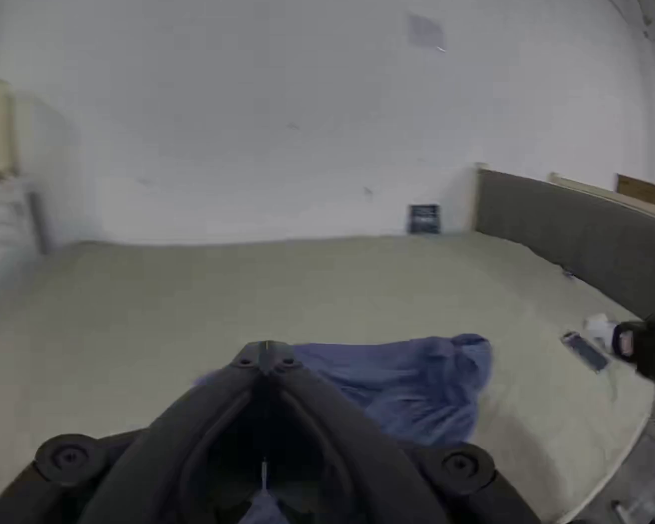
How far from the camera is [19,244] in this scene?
681mm

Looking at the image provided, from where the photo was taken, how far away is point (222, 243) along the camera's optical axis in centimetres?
110.7

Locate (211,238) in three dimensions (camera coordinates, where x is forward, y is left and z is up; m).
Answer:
(1.142, 0.496, 0.097)

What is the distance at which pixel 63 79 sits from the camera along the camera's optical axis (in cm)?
66.2

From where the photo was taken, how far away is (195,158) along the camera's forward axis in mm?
999

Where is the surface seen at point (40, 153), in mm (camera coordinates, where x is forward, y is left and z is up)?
(756, 1294, 466)

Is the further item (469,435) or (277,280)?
(277,280)

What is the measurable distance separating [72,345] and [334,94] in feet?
4.05

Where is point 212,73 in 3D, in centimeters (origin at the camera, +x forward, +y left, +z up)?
(87.8, 42.5, 74.1)

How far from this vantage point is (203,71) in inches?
33.99

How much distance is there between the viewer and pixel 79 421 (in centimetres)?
28.2

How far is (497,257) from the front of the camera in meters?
0.99

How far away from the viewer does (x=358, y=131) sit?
3.715 ft

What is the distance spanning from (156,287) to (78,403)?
0.44 meters

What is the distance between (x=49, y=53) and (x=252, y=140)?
1109 mm

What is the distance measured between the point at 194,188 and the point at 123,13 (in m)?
0.88

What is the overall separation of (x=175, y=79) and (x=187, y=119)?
0.18 meters

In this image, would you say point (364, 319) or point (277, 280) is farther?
point (277, 280)

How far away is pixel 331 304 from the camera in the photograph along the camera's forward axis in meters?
0.71

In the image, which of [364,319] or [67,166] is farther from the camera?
[67,166]

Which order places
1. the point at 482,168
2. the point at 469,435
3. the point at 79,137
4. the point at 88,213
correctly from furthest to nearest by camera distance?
the point at 482,168 > the point at 88,213 > the point at 79,137 > the point at 469,435

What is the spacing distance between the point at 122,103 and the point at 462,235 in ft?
5.34

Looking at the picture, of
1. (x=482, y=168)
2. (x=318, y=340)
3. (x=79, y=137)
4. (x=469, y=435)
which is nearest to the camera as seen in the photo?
(x=469, y=435)
